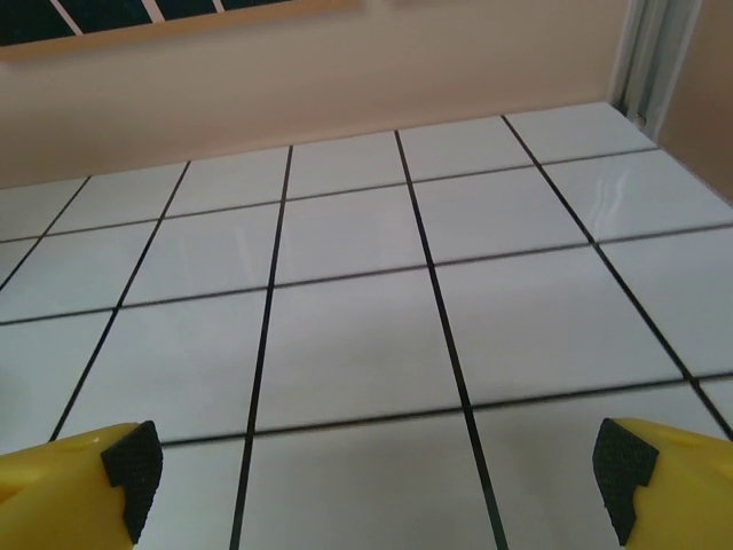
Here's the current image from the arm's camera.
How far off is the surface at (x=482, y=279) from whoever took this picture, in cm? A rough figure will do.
26 cm
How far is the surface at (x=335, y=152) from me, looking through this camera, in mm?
405 mm
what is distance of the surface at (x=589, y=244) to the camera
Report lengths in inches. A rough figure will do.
11 in
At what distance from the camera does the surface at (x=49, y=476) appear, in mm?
69 mm
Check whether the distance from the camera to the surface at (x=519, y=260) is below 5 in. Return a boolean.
false
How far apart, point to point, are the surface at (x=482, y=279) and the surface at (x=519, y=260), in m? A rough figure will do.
0.03 m
